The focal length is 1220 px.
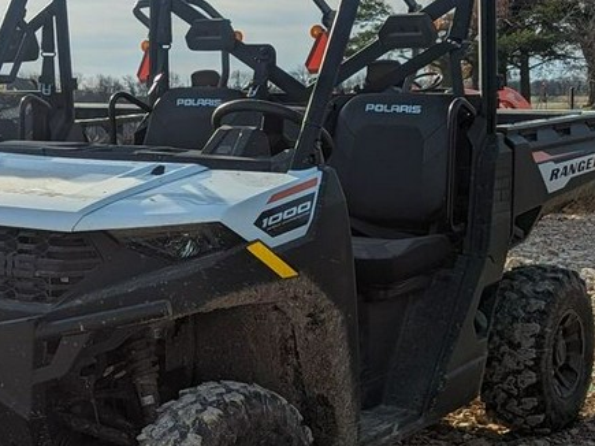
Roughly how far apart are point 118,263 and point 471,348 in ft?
6.09

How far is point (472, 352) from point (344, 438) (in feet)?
3.09

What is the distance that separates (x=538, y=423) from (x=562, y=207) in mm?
1051

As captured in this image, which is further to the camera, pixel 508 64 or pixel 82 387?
pixel 508 64

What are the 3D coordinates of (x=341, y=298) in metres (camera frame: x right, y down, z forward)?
(0.14, 0.24, 3.88)

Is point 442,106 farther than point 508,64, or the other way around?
point 508,64

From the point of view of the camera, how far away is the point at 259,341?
3866 millimetres

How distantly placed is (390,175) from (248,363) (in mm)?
1213

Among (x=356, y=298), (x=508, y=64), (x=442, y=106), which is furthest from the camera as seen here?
(x=508, y=64)

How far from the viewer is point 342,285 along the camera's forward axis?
3888 millimetres

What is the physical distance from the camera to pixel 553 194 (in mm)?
5419

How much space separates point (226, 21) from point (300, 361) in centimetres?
147

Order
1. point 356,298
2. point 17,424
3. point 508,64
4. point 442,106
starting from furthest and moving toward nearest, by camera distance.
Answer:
1. point 508,64
2. point 442,106
3. point 356,298
4. point 17,424

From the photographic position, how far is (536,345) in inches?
203

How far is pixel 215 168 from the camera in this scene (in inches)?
151

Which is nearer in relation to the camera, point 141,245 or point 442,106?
point 141,245

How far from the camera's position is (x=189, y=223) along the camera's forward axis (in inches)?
135

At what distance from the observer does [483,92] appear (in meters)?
4.88

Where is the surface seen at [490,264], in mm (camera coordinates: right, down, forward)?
(763, 167, 4870)

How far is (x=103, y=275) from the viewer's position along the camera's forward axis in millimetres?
3334

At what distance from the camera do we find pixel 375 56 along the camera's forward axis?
178 inches

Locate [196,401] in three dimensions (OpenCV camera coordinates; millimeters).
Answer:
(-287, 506, 3424)

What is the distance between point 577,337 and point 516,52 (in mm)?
24288
